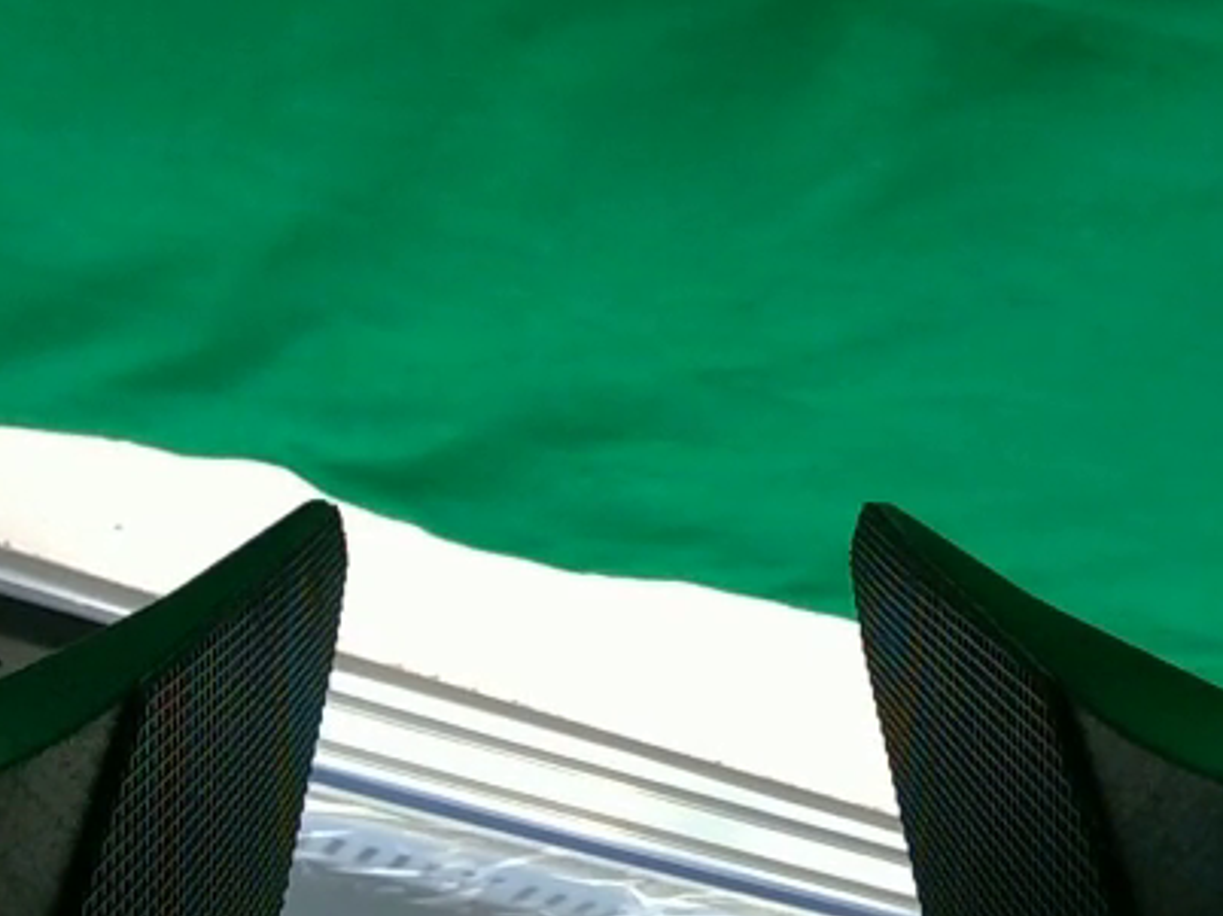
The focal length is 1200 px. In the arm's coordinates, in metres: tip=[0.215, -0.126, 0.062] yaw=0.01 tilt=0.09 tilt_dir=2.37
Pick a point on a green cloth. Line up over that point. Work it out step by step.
Green cloth: at (613, 108)
Going straight down, the gripper lands at: (617, 251)
Gap right in the picture ≈ -0.001 m
Gap up in the picture ≈ 0.027 m
Picture right, in the arm's axes = (cos(yaw), sin(yaw)) = (cos(0.01), sin(0.01)) = (1.000, 0.010)
Picture up, in the arm's axes = (-sin(yaw), cos(yaw)) = (-0.010, 1.000)
Move = gap right * picture right + gap up * picture up = -0.001 * (1.000, 0.010) + 0.027 * (-0.010, 1.000) = (-0.001, 0.027) m
New position = tip + move = (0.215, -0.126) + (-0.001, 0.027) = (0.214, -0.099) m
Length of the move = sqrt((-0.001)^2 + 0.027^2) = 0.027 m
Lined up to begin with (within 0.02 m)? 0.027 >= 0.02, so no
